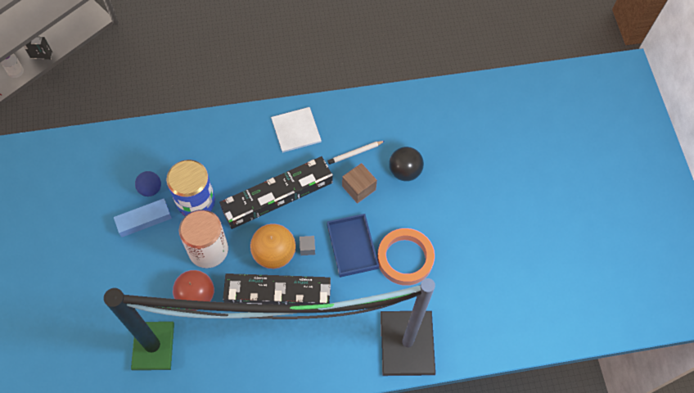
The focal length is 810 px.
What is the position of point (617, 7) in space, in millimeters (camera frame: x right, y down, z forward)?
(904, -630, 2697)

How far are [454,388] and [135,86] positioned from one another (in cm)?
136.1

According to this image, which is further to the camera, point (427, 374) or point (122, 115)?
point (122, 115)

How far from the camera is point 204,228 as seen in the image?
141.3 cm

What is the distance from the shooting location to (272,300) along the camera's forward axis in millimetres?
1436

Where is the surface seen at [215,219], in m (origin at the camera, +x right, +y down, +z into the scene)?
(-0.231, 0.041, 1.420)

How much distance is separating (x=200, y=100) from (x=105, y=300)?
4.846 feet

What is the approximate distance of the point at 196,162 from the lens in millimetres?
1466

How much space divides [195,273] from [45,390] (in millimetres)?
326

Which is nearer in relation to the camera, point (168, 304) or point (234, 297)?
point (168, 304)

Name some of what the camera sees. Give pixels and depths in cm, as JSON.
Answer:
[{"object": "block", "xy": [142, 218], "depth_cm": 151.3}, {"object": "ball", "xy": [406, 164], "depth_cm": 152.4}, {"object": "pen", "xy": [354, 152], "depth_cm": 159.4}, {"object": "can", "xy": [191, 187], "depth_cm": 144.5}]

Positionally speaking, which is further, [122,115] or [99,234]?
[122,115]

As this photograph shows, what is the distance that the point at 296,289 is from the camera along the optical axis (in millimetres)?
1445

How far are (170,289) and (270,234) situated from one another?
0.215 meters

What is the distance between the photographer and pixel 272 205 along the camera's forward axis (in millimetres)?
1528

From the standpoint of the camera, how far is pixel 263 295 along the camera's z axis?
1439 mm

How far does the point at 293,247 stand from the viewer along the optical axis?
4.804 ft

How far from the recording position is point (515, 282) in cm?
149.9
